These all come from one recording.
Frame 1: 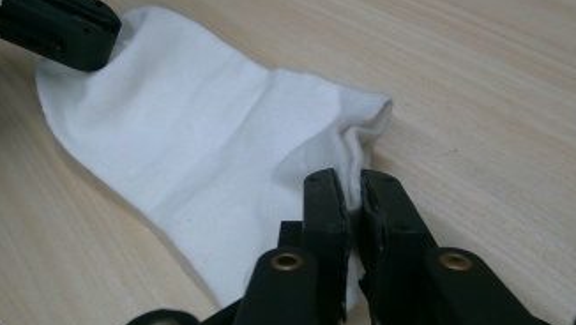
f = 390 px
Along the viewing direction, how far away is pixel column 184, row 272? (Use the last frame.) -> Around 14.4 cm
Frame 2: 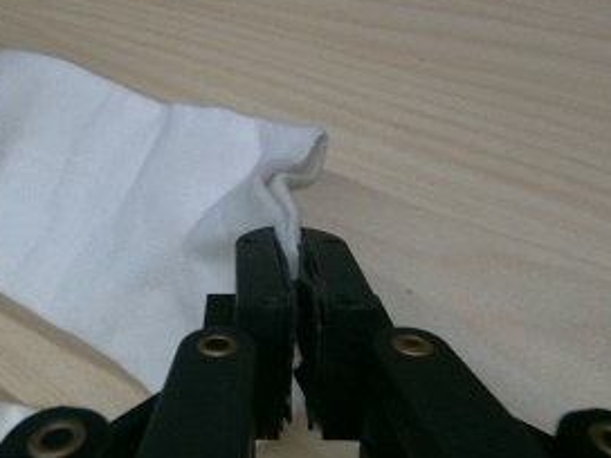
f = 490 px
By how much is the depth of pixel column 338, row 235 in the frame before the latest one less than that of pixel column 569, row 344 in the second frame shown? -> 6.8 cm
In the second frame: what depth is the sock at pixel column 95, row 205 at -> Around 16.0 cm
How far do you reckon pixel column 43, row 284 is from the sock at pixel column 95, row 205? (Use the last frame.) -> Around 3.1 cm
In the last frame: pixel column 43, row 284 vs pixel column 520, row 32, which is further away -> Pixel column 520, row 32
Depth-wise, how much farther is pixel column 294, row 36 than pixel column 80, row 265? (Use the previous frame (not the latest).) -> Around 3.5 cm
